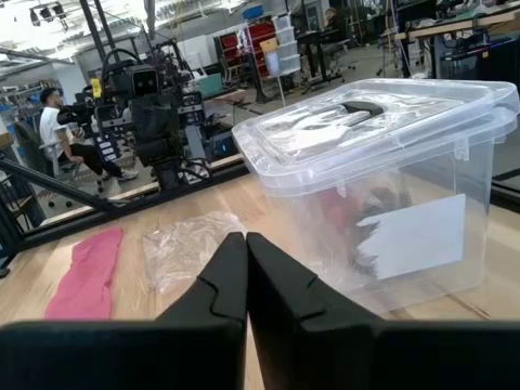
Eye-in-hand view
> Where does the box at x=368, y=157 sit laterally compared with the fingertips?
Looks like 9.5 cm to the right.
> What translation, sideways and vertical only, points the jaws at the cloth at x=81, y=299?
19.1 cm to the left and 25.0 cm down to line up with the cloth at x=81, y=299.
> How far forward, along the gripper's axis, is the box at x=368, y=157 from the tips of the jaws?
Around 13.6 cm forward.
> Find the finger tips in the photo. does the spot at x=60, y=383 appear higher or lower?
In the photo, the spot at x=60, y=383 appears lower than the finger tips.
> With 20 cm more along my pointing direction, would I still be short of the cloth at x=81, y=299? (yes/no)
yes
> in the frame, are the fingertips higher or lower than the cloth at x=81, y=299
In the frame, the fingertips appear higher than the cloth at x=81, y=299.
